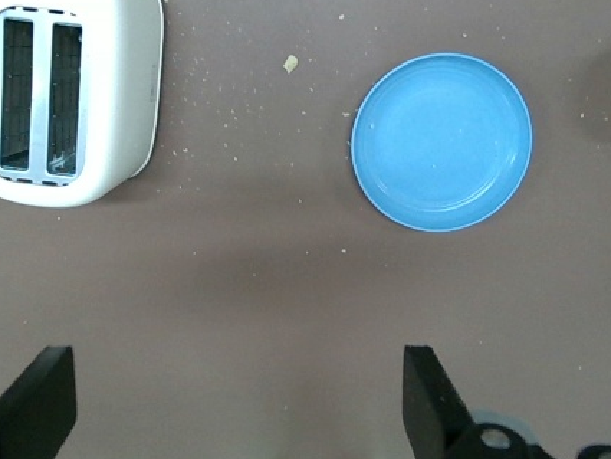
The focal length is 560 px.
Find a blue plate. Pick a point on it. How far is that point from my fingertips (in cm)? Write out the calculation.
Where the fingertips would meet: at (241, 358), depth ≈ 16.4 cm
Blue plate: at (442, 137), depth ≈ 62.3 cm
Ahead = object depth − fingertip depth = 62.3 − 16.4 = 45.9 cm
Right of the fingertips ≈ 19.5 cm
Down from the fingertips ≈ -7.4 cm
Distance = √(ahead² + right² + down²) = √(45.9² + 19.5² + (-7.4)²) = 50.4 cm
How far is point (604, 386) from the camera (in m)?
0.67
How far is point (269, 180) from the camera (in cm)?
64.1
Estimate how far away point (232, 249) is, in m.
0.66
